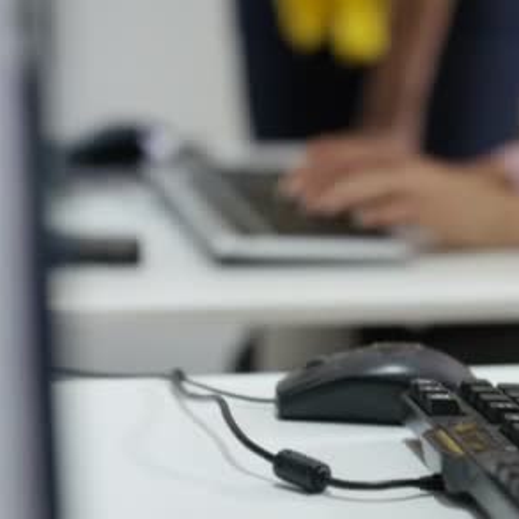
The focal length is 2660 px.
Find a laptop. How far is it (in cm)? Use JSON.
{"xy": [263, 218], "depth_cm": 229.9}
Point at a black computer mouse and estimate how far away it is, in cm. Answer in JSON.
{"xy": [364, 383], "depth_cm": 166.9}
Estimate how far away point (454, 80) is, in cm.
292.3
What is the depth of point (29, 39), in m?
1.032
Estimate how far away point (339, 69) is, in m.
2.962
